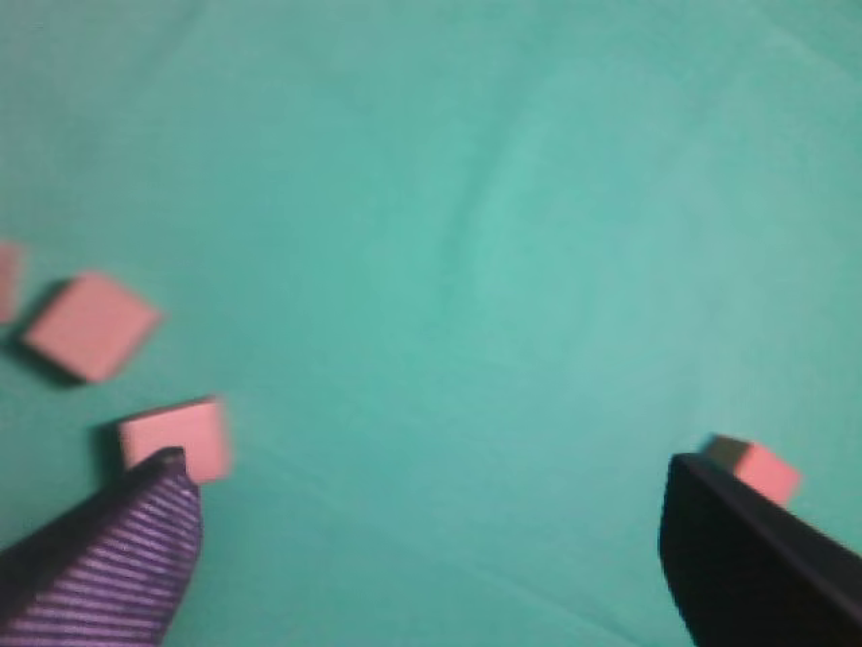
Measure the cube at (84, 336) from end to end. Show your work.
Physical span ≈ 3.5 cm
Endpoints: (61, 366), (124, 287)
Apparent span = √((124 − 61)² + (366 − 287)²) = 101 px
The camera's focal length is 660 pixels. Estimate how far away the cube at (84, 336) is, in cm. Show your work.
Distance = focal length × physical span ÷ apparent span = 660 × 3.5 ÷ 101 = 22.9 cm
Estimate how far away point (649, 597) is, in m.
0.109
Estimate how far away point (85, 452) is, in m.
0.265
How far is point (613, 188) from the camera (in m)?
0.336
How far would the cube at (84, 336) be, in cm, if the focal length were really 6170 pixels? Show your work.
Distance = focal length × physical span ÷ apparent span = 6170 × 3.5 ÷ 101 = 213.8 cm
